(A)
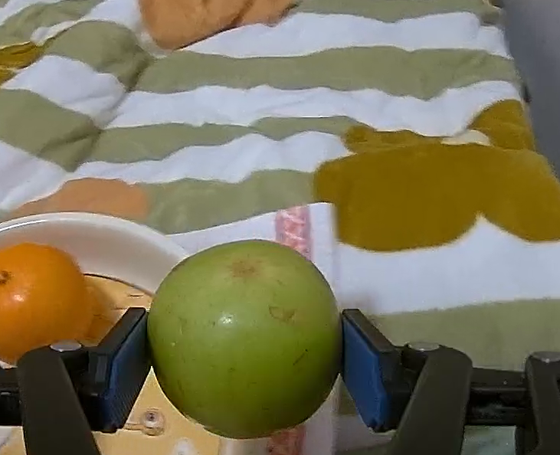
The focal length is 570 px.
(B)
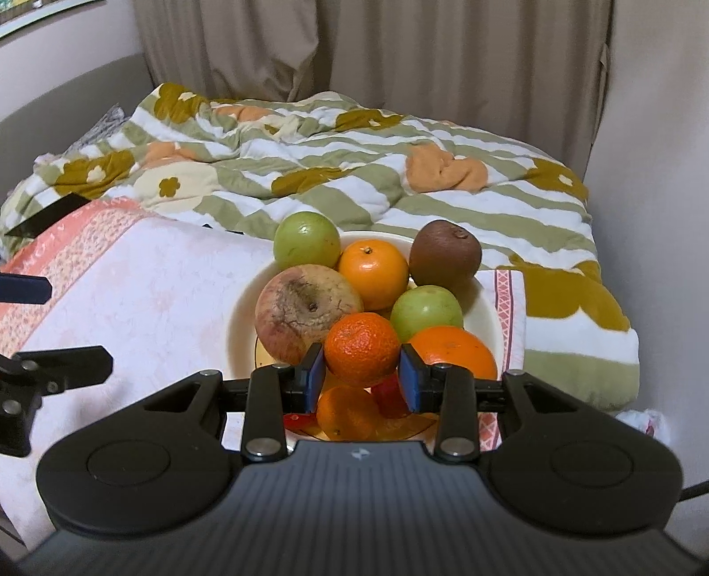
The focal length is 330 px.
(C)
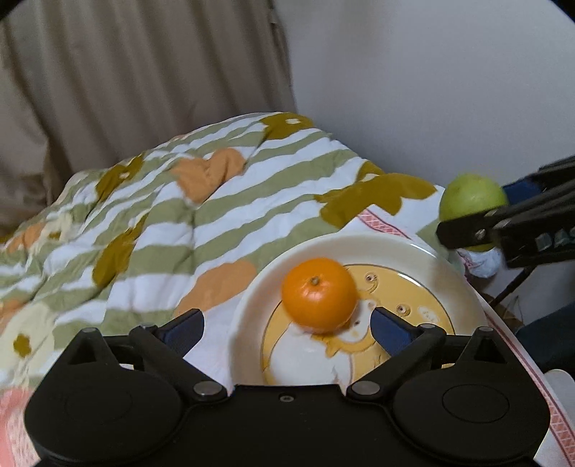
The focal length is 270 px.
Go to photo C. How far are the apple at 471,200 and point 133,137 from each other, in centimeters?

~129.2 cm

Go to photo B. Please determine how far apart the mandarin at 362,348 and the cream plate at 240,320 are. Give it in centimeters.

Straight line: 13.8 cm.

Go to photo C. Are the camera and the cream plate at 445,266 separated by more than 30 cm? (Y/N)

N

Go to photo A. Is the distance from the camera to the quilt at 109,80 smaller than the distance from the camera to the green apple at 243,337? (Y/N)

N

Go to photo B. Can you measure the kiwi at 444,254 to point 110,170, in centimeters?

It's about 115.7 cm.

